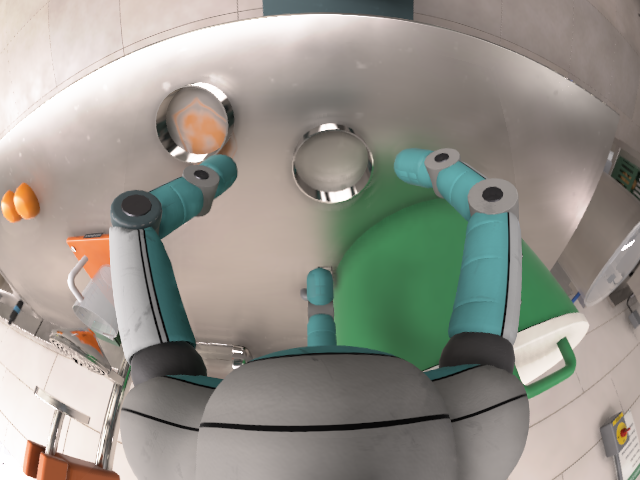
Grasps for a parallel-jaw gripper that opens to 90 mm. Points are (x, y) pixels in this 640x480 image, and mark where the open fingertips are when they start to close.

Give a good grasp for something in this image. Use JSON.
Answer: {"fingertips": [[323, 114], [327, 137]]}

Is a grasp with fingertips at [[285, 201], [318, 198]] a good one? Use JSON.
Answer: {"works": false, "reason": "finger_hits_object"}

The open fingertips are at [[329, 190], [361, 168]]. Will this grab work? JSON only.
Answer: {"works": false, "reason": "too_narrow"}

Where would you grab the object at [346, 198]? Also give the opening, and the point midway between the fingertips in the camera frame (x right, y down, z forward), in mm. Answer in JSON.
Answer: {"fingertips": [[332, 209], [333, 177]], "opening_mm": 43, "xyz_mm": [15, -53, 288]}

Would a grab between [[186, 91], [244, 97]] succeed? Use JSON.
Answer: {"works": false, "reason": "blocked"}

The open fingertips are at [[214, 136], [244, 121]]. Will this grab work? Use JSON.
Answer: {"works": true}

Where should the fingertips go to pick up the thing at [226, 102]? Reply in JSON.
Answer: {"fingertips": [[217, 110], [239, 99]]}

